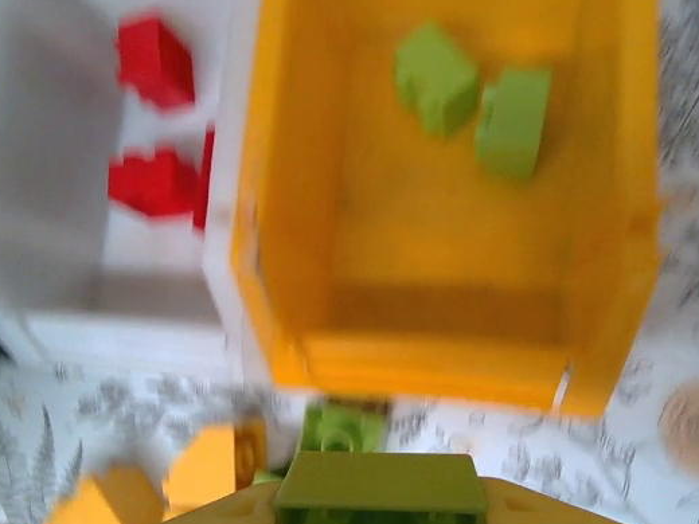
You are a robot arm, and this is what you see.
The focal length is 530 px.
Q: Cropping away the half of the image without the red lego located at 156,65, which half would be kept, left or right?
A: right
B: left
A: B
Q: To get the chunky light green plastic brick located at 508,133 sliding away from the red lego located at 156,65, which side of it do I hit, right or left, camera view?
A: left
B: right
A: A
Q: From which side should air be blown at the chunky light green plastic brick located at 508,133 to move it toward the photo's middle, right or left?
A: left
B: right
A: B
